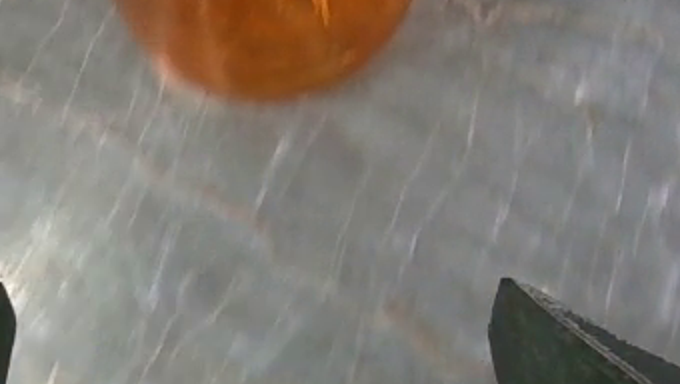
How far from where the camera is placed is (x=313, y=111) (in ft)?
0.809

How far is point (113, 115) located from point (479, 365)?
12.4 centimetres

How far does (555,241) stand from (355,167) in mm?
58

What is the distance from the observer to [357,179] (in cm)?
24.3

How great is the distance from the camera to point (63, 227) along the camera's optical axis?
0.779 ft

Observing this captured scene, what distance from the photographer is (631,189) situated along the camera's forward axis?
0.802ft

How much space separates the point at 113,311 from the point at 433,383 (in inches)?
3.50

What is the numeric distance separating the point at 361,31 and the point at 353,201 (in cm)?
4.7

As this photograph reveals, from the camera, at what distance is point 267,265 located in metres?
0.237

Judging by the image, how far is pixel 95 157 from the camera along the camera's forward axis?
0.242 m

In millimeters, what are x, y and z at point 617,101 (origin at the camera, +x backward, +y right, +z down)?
(-250, 77, -25)

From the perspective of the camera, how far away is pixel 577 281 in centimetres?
23.9

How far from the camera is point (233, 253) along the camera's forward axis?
0.779ft

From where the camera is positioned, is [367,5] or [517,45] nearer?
[367,5]

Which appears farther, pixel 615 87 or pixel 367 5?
pixel 615 87

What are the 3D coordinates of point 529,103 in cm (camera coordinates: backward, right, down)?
(-24.9, 5.3, -2.5)

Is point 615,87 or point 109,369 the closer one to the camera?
point 109,369

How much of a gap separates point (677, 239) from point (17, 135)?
18.7 cm

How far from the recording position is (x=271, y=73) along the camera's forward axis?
0.234 metres

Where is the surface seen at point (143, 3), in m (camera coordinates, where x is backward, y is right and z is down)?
(-0.229, -0.053, -0.051)

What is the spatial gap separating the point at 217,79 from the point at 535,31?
0.092m
